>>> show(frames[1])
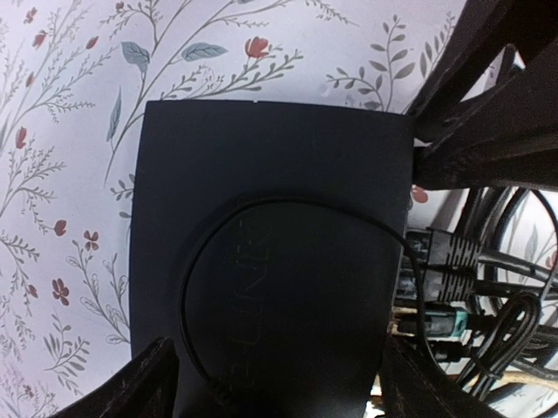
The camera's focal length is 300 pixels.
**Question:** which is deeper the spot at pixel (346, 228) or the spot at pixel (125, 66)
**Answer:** spot at pixel (125, 66)

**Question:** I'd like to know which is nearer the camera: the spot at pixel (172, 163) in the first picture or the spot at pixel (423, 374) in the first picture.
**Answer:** spot at pixel (423, 374) in the first picture

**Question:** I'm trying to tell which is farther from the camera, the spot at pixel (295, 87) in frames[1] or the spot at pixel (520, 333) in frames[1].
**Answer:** spot at pixel (295, 87) in frames[1]

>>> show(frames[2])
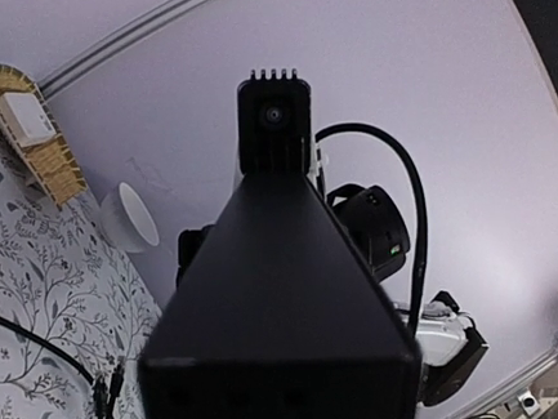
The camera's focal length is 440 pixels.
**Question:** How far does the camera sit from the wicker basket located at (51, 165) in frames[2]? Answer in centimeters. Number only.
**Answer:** 54.9

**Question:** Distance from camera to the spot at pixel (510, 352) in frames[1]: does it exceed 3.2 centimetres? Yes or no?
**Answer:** Yes.

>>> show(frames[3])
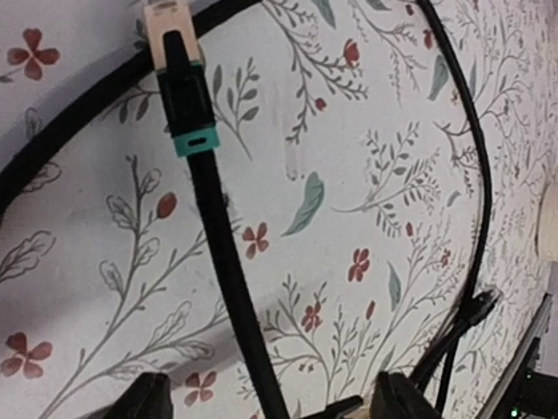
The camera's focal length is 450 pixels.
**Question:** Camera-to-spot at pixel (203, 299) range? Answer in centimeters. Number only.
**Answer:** 14.2

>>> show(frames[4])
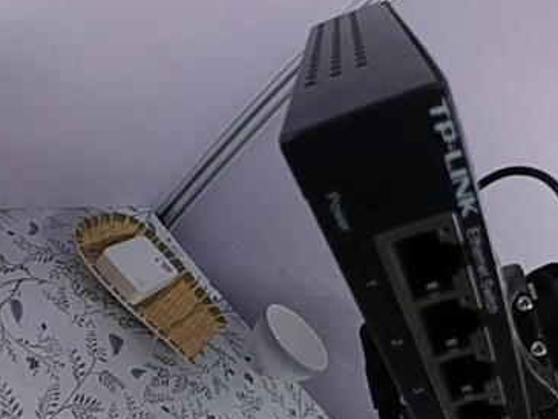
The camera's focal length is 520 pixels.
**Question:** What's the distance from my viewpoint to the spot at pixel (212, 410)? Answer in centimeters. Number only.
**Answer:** 56.4

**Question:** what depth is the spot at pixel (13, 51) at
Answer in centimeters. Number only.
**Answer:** 40.2

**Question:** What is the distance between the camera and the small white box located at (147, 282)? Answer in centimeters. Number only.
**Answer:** 59.8

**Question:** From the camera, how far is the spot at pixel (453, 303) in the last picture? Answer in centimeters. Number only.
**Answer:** 8.4

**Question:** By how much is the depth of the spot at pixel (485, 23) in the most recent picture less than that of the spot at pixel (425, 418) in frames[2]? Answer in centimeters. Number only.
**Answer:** 13.3

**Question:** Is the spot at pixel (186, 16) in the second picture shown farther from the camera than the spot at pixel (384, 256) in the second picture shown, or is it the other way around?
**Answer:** spot at pixel (186, 16) in the second picture shown

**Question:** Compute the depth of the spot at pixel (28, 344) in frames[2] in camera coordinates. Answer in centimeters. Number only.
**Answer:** 34.1

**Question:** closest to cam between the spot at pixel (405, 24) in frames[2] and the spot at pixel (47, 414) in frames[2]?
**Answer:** spot at pixel (47, 414) in frames[2]

